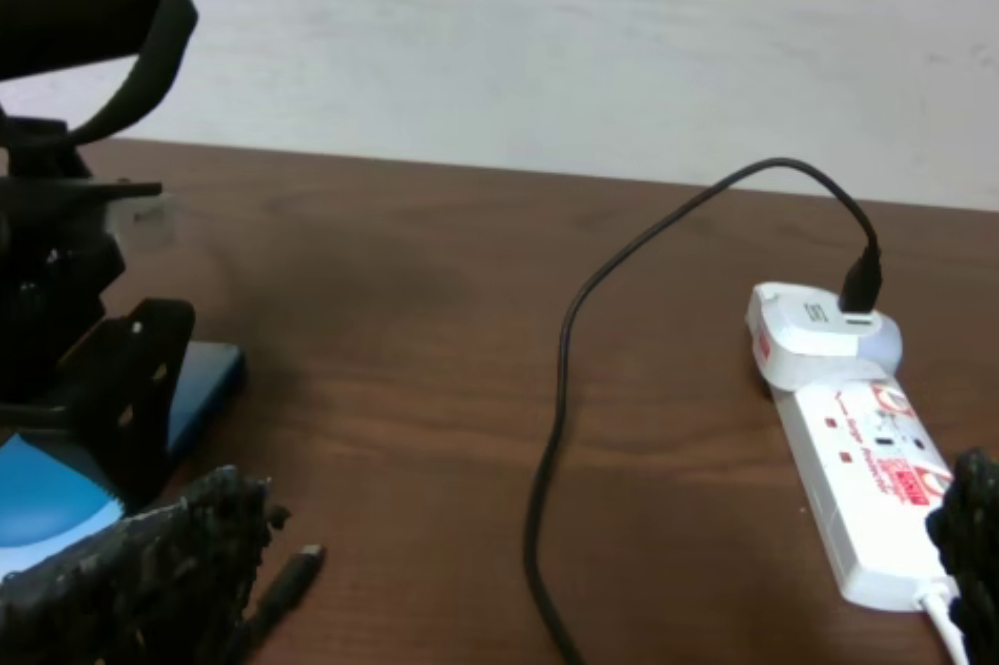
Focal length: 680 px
Operator: If the gripper were to line up with the white adapter at (825, 350), would it shift left or right? Answer in a sentence.
Robot: To center on the white adapter at (825, 350), the arm must translate right.
Operator: How far must the jaws travel forward to reach the level of the white adapter at (825, 350)? Answer in a sentence.
Robot: The fingertips would draw even with the white adapter at (825, 350) after a forward move of 0.227 meters.
